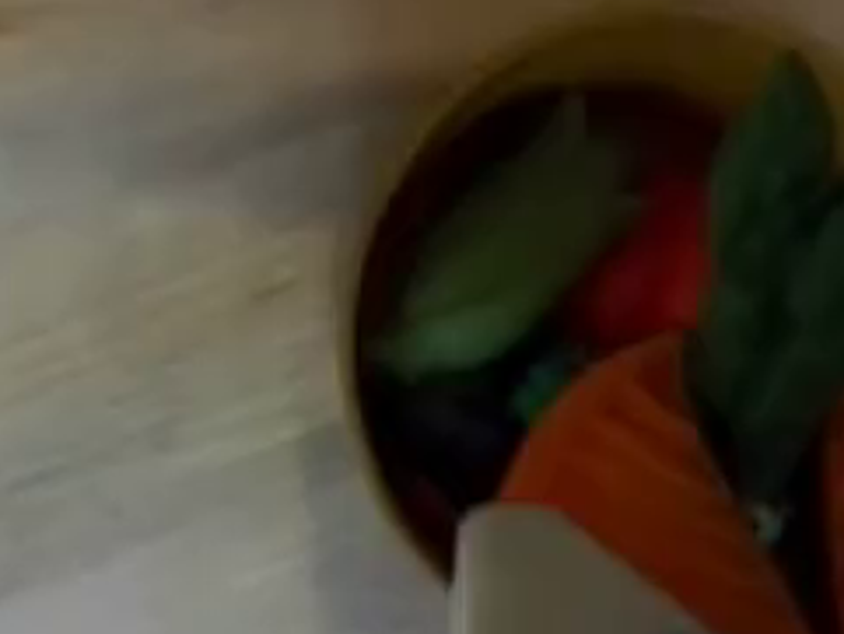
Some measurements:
Does the vegetable at (x=544, y=211) have a width larger than 20 millimeters?
1: No 2: Yes
2
Give the depth of the vegetable at (x=544, y=211) relative to the camera.
1: 1035 millimeters 2: 167 millimeters 3: 307 millimeters 4: 564 millimeters
3
